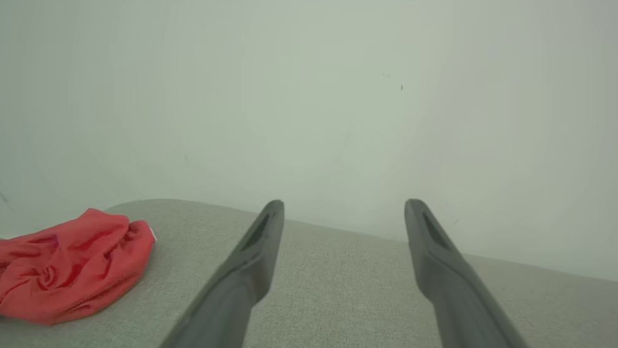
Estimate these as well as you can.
Input: How far is the white wall at [341, 58] from me, looking through this camera? No need to be exact.
Output: around 58 cm
Input: What's the z-distance of the surface at [336, 42] from the camera? No need to be exact.
Output: around 57 cm
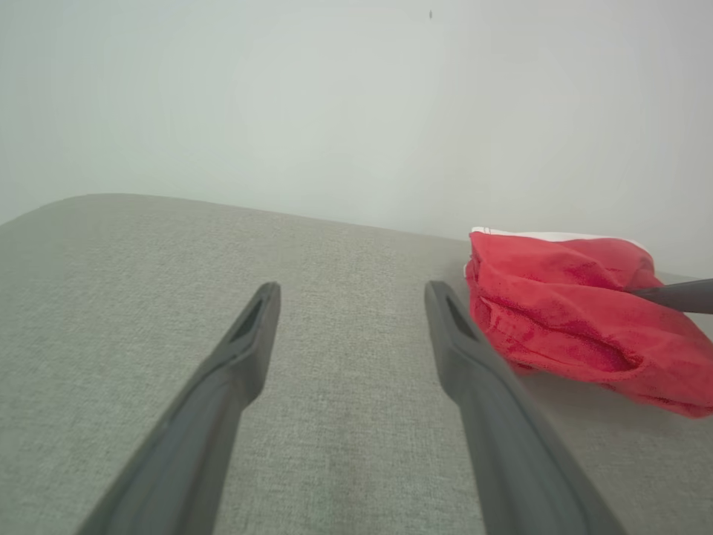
Input: How far is the garment at [564, 319] from me, looking through this camera? No need to be exact.
Output: around 23 cm
Input: What's the z-distance of the surface at [151, 226] from the camera? No need to be exact.
Output: around 37 cm
